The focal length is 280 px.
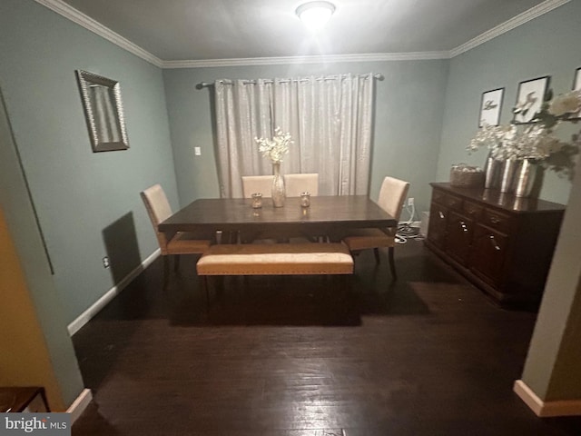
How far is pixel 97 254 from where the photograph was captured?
233 centimetres

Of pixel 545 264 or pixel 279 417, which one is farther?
pixel 545 264

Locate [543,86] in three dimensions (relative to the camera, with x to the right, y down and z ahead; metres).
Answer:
(2.03, -1.05, 2.25)

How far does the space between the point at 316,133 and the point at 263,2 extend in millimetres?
1859

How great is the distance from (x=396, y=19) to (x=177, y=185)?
10.6 feet

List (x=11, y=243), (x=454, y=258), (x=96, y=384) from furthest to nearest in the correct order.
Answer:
(x=454, y=258)
(x=96, y=384)
(x=11, y=243)

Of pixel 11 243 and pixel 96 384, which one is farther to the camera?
pixel 96 384

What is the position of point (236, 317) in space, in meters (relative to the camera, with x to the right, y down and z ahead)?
(-0.42, 0.77, 2.19)

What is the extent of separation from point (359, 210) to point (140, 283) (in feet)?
7.26

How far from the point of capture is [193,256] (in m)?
3.36

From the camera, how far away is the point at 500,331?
195 centimetres

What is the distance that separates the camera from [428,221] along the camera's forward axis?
11.4ft

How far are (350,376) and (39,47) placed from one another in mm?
2819

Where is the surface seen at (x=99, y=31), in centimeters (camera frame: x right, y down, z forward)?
(-162, -158, 238)

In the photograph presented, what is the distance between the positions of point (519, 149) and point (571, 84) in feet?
1.76

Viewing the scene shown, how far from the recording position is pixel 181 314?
7.34ft

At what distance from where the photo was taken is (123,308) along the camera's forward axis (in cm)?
236

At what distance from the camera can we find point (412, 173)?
12.8 ft

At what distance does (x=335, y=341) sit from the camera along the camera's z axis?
1899mm

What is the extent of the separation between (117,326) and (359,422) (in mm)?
1808

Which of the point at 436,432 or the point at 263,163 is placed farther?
the point at 263,163

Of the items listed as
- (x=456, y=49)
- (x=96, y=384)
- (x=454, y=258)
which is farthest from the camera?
(x=456, y=49)

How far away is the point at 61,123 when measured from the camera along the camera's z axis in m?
1.97
